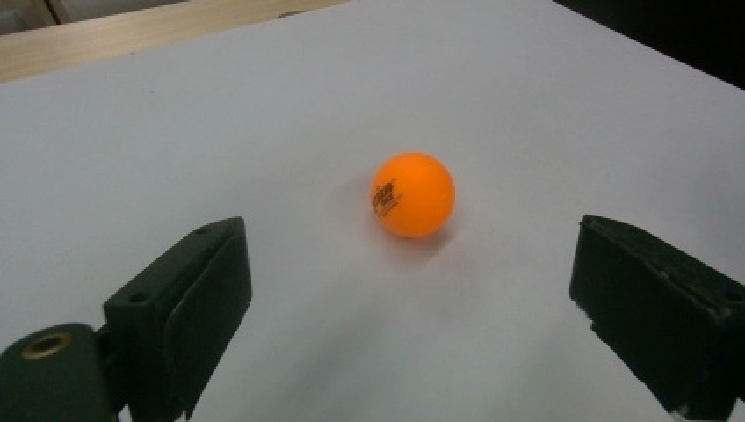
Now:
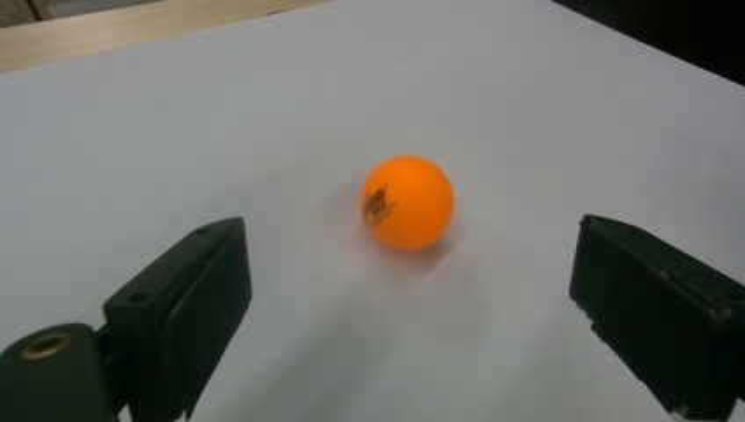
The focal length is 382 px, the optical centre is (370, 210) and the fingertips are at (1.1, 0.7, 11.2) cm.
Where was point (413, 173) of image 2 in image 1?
[419, 169]
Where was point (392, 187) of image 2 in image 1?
[399, 181]
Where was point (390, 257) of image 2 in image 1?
[397, 244]
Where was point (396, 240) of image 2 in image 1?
[402, 228]
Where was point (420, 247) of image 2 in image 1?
[424, 235]
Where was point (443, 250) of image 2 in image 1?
[445, 238]
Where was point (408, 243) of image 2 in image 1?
[413, 231]
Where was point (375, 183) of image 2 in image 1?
[384, 177]
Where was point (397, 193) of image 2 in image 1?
[403, 187]
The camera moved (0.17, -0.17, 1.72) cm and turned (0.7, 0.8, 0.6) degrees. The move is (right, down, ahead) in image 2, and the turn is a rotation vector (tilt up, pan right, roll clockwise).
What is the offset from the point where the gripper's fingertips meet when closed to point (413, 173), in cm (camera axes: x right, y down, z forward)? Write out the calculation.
In image 1: (419, 169)
Lens distortion: small
Corrected for the turn = (419, 169) rotated by (-0.7, -0.8, -0.6) degrees = (413, 173)
Parallax in x = 413 − 413 = 0 px, too small to triangulate
Depth ≈ 14.9 cm
Right of the camera = (x − centre x) × depth ÷ focal length = (413 − 370) × 14.9 ÷ 382 = 1.7 cm
Down from the camera = (y − centre y) × depth ÷ focal length = (173 − 210) × 14.9 ÷ 382 = -1.4 cm
From the fingertips = (right, down, depth) − fingertips = (1.7, -1.4, 14.9) − (1.1, 0.7, 11.2) = (0.6, -2.1, 3.7) cm
Would closing now pinch that exact spot? no
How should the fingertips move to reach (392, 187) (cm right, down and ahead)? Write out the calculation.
In image 1: (399, 181)
Lens distortion: small
Corrected for the turn = (399, 181) rotated by (-0.7, -0.8, -0.6) degrees = (393, 185)
Parallax in y = 185 − 187 = -2 px, too small to triangulate
Depth ≈ 14.6 cm
Right of the camera = (x − centre x) × depth ÷ focal length = (392 − 370) × 14.6 ÷ 382 = 0.8 cm
Down from the camera = (y − centre y) × depth ÷ focal length = (187 − 210) × 14.6 ÷ 382 = -0.9 cm
From the fingertips = (right, down, depth) − fingertips = (0.8, -0.9, 14.6) − (1.1, 0.7, 11.2) = (-0.3, -1.6, 3.4) cm
Would closing now pinch that exact spot? no
